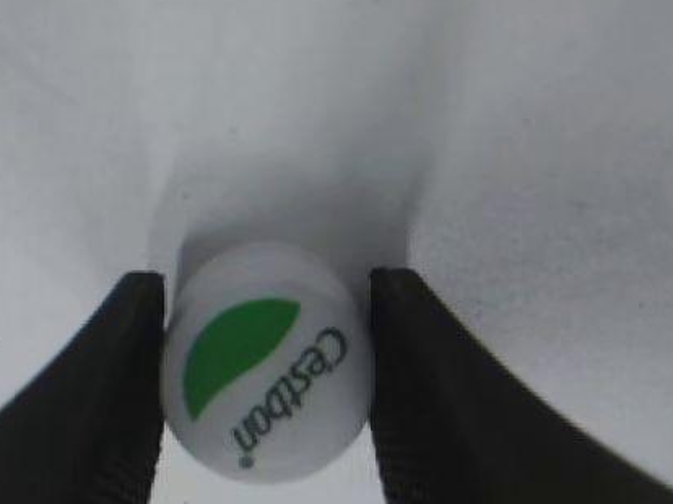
For the cap seen at (264,361), the width is 28 mm.
